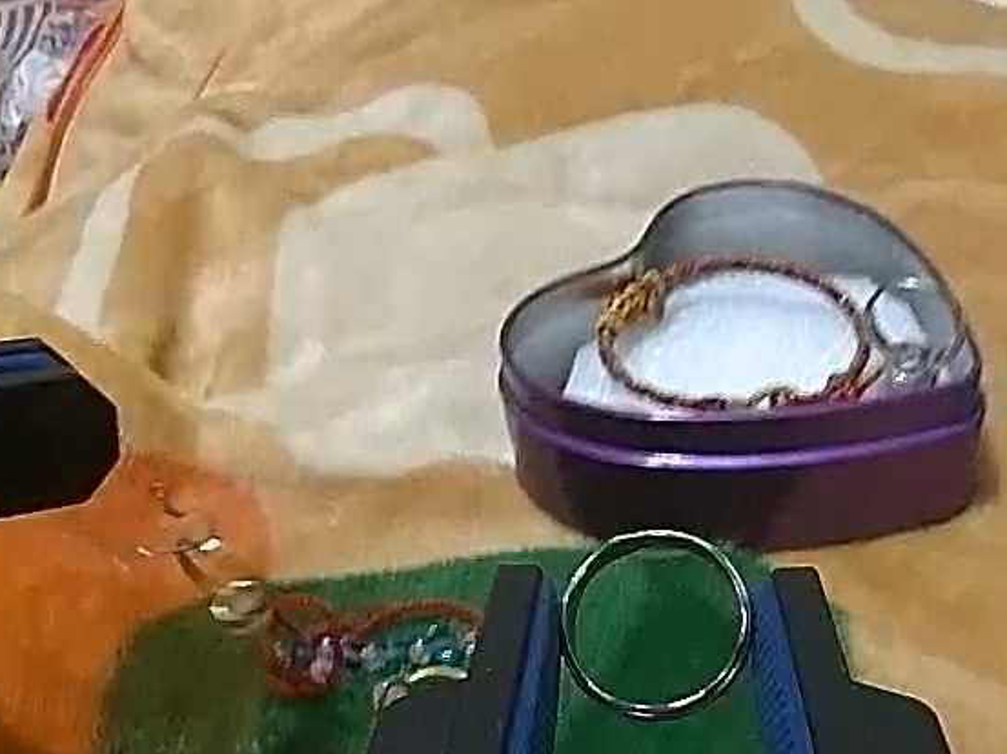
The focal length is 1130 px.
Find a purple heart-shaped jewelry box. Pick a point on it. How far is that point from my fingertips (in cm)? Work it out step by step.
Where the fingertips would meet: pixel (642, 638), depth ≈ 12.9 cm
Purple heart-shaped jewelry box: pixel (891, 459), depth ≈ 21.1 cm
Ahead = object depth - fingertip depth = 21.1 - 12.9 = 8.2 cm
Right of the fingertips ≈ 4.8 cm
Down from the fingertips ≈ -1.1 cm
Distance = √(ahead² + right² + down²) = √(8.2² + 4.8² + (-1.1)²) = 9.6 cm
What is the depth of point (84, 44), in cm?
68.7
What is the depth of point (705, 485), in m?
0.214
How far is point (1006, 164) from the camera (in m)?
0.318
